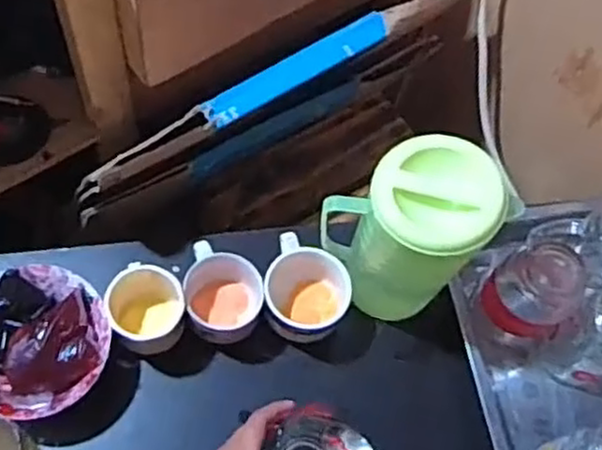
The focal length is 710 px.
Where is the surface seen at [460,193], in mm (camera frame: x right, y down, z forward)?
(130, -25, 611)

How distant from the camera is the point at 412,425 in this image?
712mm

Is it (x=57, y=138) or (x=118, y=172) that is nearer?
(x=118, y=172)

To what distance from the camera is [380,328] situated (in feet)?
2.561

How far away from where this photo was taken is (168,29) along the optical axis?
743mm

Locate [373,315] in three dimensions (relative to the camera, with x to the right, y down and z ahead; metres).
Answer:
(0.076, 0.099, 0.771)

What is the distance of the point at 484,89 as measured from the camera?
1.010 metres

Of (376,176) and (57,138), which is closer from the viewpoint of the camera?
(376,176)

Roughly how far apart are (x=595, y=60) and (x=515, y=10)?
4.73 inches

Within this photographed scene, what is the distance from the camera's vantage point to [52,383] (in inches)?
26.46

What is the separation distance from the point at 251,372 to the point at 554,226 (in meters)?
0.355

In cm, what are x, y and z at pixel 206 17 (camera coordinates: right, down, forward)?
(-10.3, -22.0, 77.3)

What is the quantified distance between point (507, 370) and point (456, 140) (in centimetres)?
30.1

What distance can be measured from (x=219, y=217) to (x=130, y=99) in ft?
0.627

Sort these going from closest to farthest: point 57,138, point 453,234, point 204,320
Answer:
point 453,234 → point 204,320 → point 57,138

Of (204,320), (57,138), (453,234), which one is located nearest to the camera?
(453,234)

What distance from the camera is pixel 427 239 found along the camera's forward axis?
602mm

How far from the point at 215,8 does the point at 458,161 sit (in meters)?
0.323

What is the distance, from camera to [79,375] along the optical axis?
0.677 meters

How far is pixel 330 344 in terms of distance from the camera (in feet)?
2.495

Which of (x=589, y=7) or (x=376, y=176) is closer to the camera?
(x=376, y=176)

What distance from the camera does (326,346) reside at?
760 mm

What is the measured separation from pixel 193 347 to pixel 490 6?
22.49 inches
